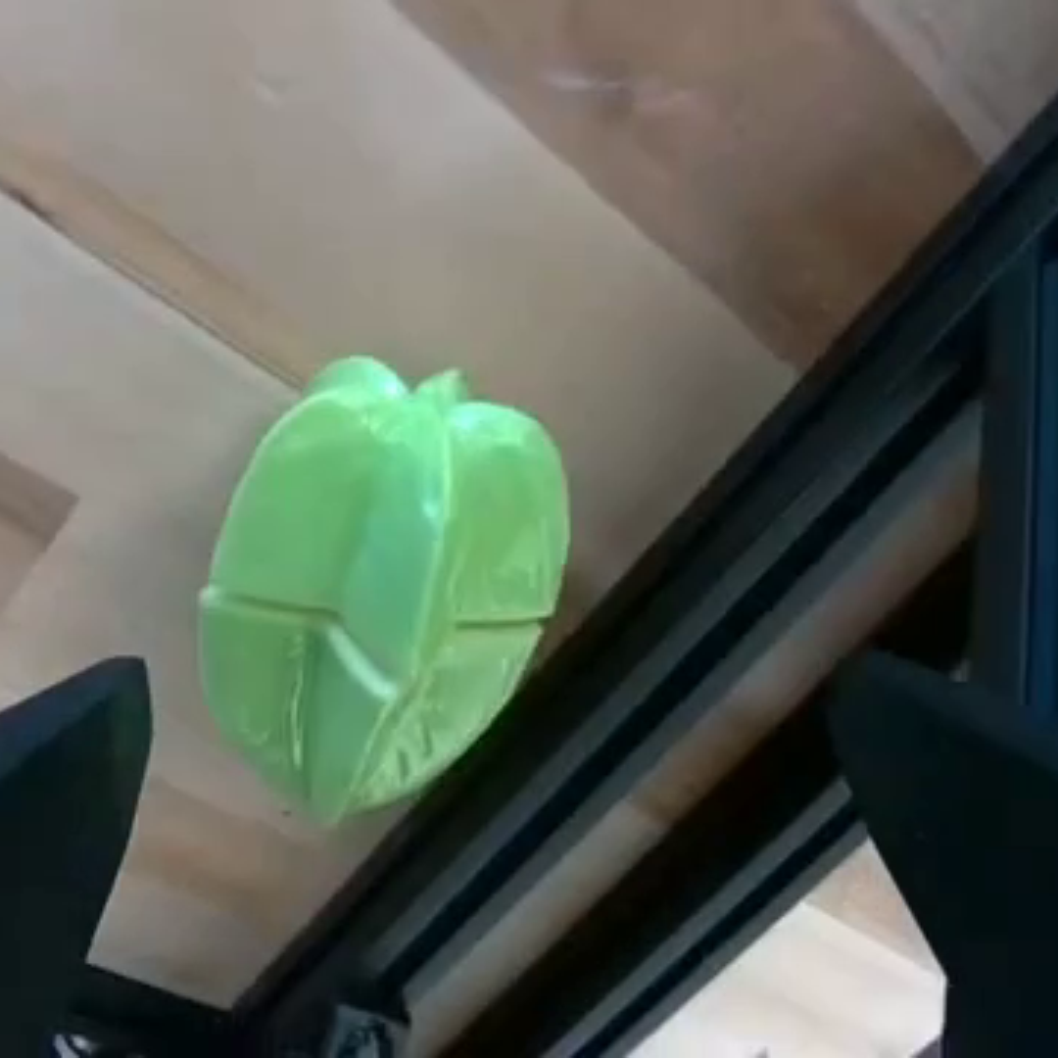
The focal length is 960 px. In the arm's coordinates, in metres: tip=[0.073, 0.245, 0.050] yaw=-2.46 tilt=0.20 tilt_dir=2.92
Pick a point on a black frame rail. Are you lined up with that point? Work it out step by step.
Black frame rail: pixel (780, 592)
Going straight down, the gripper lands at: (465, 588)
Error right in the image ≈ 0.060 m
Error up in the image ≈ -0.019 m
Image right, in the arm's axes = (cos(yaw), sin(yaw)) = (cos(-2.46), sin(-2.46)) = (-0.777, -0.630)
Image up, in the arm's axes = (-sin(yaw), cos(yaw)) = (0.630, -0.777)
Move = error right × image right + error up × image up = 0.060 × (-0.777, -0.630) + (-0.019) × (0.630, -0.777) = (-0.059, -0.023) m
Target = tip + move = (0.073, 0.245) + (-0.059, -0.023) = (0.014, 0.222) m
Length of the move = √((-0.059)² + (-0.023)²) = 0.063 m
Lined up (within 0.02 m)? 0.063 ≥ 0.02, so no
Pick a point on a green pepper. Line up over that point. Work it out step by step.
Green pepper: pixel (392, 592)
Going straight down, the gripper lands at: (465, 588)
Error right in the image ≈ -0.010 m
Error up in the image ≈ 0.000 m
Image right, in the arm's axes = (cos(yaw), sin(yaw)) = (cos(-2.46), sin(-2.46)) = (-0.777, -0.630)
Image up, in the arm's axes = (-sin(yaw), cos(yaw)) = (0.630, -0.777)
Move = error right × image right + error up × image up = -0.010 × (-0.777, -0.630) + 0.000 × (0.630, -0.777) = (0.008, 0.006) m
Target = tip + move = (0.073, 0.245) + (0.008, 0.006) = (0.081, 0.251) m
Length of the move = √(0.008² + 0.006²) = 0.010 m
Already lined up (within 0.02 m)? 0.010 < 0.02, so yes
